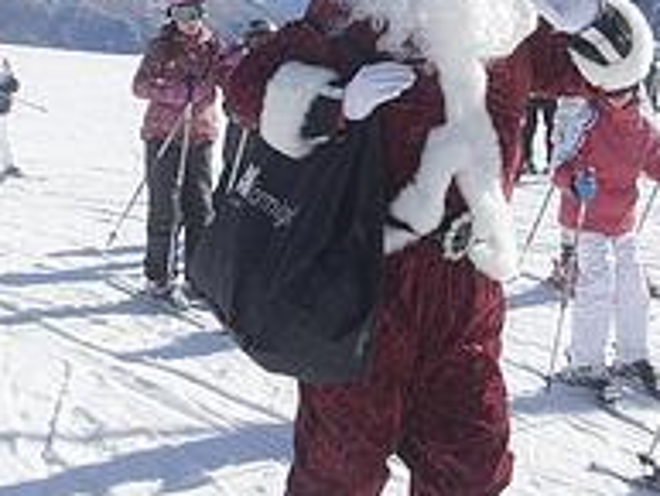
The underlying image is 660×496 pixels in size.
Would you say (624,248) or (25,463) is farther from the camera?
(624,248)

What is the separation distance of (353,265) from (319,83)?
49 cm

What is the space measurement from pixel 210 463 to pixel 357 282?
256cm

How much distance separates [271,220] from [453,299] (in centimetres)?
58

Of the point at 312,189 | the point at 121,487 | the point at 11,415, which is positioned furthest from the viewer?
the point at 11,415

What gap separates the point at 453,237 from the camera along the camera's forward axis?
3.43 meters

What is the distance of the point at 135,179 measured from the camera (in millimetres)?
16048

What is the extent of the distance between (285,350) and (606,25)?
1326mm

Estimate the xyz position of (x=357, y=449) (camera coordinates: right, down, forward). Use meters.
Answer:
(0.08, 0.57, 3.56)

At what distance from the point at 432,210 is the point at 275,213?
0.43 m

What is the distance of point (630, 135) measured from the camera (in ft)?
21.6

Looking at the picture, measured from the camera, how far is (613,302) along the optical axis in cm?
691

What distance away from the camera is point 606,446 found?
19.5ft

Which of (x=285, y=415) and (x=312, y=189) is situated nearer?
(x=312, y=189)

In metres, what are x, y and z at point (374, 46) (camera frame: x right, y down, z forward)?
(0.13, -0.57, 3.42)

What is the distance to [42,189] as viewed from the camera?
14836mm

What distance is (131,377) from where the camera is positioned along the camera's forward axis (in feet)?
22.8

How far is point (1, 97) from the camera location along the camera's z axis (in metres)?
15.7

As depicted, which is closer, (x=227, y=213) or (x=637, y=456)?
(x=227, y=213)

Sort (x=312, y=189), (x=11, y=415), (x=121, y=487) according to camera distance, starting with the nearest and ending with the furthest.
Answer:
(x=312, y=189) < (x=121, y=487) < (x=11, y=415)

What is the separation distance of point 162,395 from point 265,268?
11.3ft

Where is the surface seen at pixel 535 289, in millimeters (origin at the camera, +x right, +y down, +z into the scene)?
(1611, 315, 9529)

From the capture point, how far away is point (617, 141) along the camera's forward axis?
6.62m
